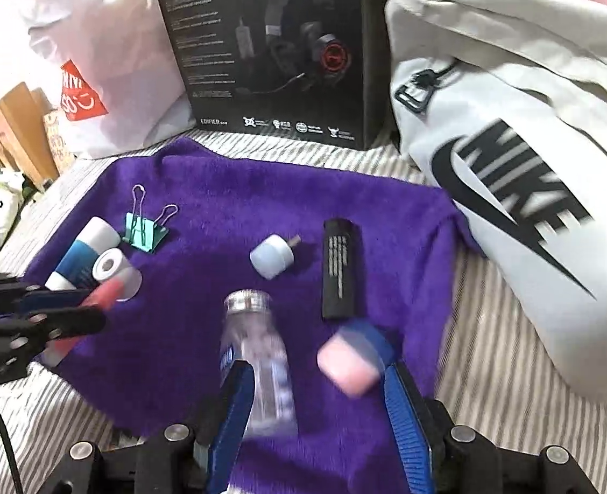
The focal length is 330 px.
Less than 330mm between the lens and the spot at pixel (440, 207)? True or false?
true
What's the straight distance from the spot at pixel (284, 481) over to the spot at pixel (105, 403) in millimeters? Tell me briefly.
roughly 129mm
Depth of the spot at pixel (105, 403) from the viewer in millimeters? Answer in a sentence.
It's roughly 170mm from the lens.
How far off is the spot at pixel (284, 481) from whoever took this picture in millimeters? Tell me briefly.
127mm, roughly.
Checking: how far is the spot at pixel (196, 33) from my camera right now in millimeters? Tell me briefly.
272mm.
